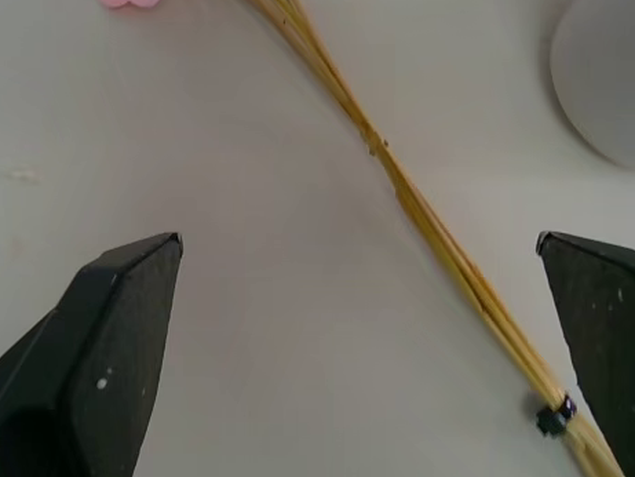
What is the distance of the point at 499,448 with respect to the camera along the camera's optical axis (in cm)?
18.4

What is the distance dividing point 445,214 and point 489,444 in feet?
0.262

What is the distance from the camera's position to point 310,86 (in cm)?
19.6

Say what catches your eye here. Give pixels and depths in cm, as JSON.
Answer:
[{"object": "stalks", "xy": [419, 203], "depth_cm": 18.9}]

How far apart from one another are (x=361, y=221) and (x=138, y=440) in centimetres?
12.4

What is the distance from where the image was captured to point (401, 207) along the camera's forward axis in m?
0.194

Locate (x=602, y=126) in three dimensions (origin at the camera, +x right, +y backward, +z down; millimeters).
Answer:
(108, -202, -42)

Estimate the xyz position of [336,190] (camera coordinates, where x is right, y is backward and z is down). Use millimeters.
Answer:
(7, -190, -17)

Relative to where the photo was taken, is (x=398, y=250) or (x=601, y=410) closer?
(x=601, y=410)

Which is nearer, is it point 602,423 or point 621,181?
point 602,423

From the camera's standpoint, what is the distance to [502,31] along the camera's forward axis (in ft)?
0.715

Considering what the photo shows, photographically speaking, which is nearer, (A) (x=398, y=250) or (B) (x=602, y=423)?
(B) (x=602, y=423)

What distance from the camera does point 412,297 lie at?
18.8cm

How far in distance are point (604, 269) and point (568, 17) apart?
0.500 ft

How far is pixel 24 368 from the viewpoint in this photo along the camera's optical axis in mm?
61

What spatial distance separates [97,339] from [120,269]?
1.4 centimetres

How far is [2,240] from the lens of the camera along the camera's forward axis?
0.164m

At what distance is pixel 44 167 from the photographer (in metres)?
0.172
